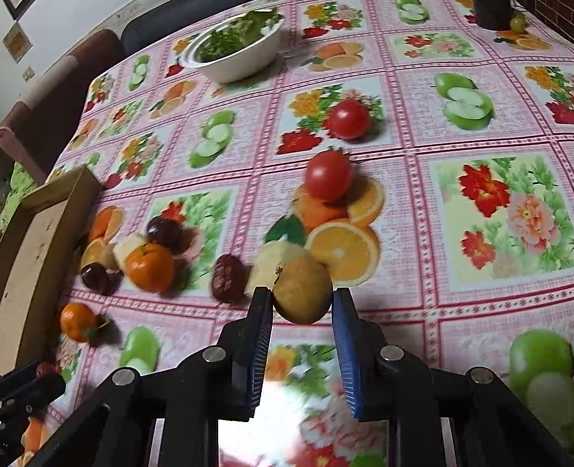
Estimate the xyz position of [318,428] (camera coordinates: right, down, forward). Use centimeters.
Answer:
(1.4, 9.7, 12.8)

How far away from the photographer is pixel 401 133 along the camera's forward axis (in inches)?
8.59

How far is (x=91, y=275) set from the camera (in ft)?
0.71

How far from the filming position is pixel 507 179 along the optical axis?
0.533 feet

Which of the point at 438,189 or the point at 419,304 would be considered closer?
the point at 419,304

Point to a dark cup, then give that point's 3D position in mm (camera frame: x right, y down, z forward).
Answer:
[492, 7], at (262, -288, 239)

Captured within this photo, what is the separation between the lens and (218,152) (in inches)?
11.07

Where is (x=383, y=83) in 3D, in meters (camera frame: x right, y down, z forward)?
(0.092, -0.143, 0.257)

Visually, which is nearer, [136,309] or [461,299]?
[461,299]

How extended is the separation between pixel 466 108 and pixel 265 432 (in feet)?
0.90

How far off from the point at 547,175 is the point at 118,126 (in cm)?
55.5

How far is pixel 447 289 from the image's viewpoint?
5.72 inches

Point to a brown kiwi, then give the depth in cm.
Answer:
(302, 289), 11.8 cm

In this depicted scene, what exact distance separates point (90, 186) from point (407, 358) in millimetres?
384

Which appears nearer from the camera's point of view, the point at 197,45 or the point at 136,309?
the point at 136,309

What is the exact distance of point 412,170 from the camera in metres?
0.20

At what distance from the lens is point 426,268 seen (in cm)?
15.6

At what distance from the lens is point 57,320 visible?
0.23 m

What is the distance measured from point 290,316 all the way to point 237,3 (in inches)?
60.05
